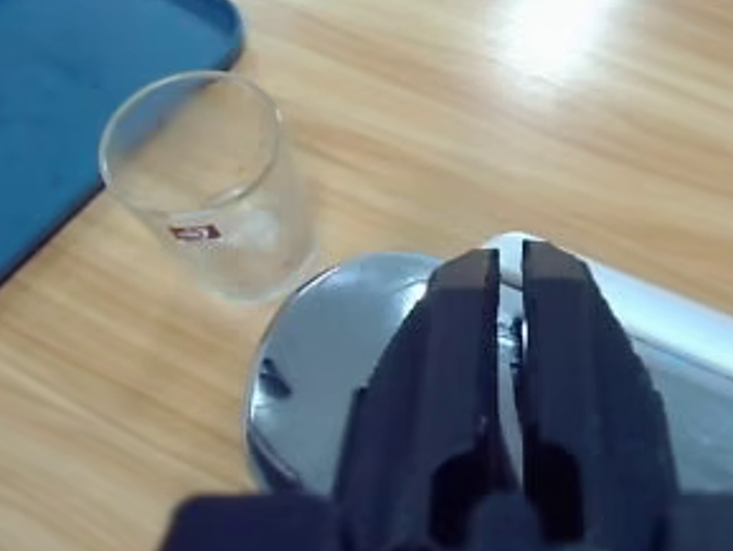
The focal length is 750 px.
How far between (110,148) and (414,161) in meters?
0.15

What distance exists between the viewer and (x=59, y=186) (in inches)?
16.61

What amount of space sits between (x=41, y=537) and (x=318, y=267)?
0.16 meters

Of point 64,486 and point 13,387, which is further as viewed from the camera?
point 13,387

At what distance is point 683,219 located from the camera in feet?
1.18

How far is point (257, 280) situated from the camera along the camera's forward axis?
1.173 feet

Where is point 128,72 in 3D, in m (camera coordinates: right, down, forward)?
(-0.128, -0.111, 0.453)

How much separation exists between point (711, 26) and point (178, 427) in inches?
13.94

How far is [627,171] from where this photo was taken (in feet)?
1.24

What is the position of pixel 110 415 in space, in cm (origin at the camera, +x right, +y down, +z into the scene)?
(-11.2, 6.3, 35.8)

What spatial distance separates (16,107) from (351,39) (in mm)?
184

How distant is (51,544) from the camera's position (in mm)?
334

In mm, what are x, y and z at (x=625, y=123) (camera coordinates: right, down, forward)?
(137, -82, 391)

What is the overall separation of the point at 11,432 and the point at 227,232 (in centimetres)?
14.1

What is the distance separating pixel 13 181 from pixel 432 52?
9.01 inches

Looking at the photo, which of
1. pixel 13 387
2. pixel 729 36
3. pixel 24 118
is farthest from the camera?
pixel 24 118

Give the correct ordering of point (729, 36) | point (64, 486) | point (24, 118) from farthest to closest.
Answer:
point (24, 118) → point (729, 36) → point (64, 486)

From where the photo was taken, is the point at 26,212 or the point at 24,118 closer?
the point at 26,212

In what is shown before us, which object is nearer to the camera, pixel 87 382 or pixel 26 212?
pixel 87 382

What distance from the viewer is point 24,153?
436mm

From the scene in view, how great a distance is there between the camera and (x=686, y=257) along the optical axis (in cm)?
34.8

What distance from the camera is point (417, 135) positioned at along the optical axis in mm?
407

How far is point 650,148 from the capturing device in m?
0.38
